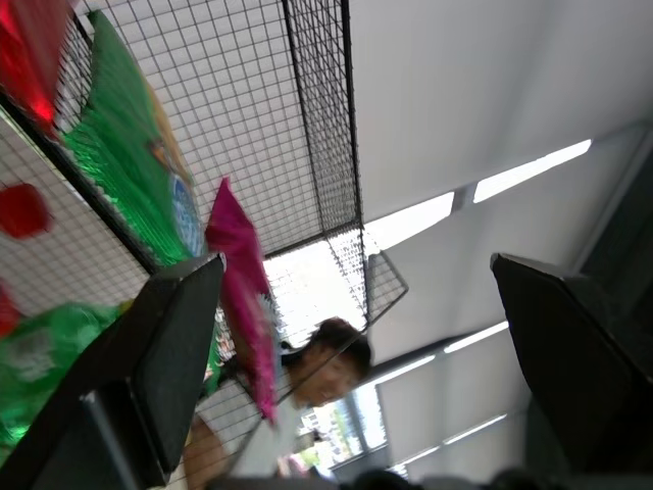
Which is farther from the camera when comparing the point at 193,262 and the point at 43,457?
the point at 193,262

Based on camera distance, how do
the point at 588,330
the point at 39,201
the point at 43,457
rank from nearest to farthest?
the point at 43,457, the point at 588,330, the point at 39,201

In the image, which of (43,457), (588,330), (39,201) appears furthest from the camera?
(39,201)

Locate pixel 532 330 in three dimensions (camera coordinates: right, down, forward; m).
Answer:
(0.046, 0.019, 0.090)

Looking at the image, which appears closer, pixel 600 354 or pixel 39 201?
pixel 600 354

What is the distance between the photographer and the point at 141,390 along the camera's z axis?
6.3 cm

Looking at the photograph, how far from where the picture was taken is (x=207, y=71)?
76.8 centimetres

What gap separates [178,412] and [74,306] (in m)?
0.24

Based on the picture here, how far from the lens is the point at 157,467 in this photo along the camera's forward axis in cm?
7.0

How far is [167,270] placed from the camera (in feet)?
0.30

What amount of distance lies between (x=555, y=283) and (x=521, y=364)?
0.03 meters

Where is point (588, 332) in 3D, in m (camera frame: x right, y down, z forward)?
(0.047, 0.015, 0.071)

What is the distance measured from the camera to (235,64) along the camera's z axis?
30.71 inches

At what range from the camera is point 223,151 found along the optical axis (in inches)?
34.84

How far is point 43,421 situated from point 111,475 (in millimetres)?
14

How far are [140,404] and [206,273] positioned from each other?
0.04 m

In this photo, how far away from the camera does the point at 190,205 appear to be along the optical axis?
201 mm

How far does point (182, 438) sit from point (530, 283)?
0.08 m

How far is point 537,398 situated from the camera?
88mm

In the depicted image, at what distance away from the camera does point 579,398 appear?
72 millimetres

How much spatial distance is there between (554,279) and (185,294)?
2.93 inches

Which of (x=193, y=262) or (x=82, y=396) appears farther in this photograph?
(x=193, y=262)

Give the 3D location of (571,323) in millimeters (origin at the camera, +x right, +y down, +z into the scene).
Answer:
(46, 14, 75)
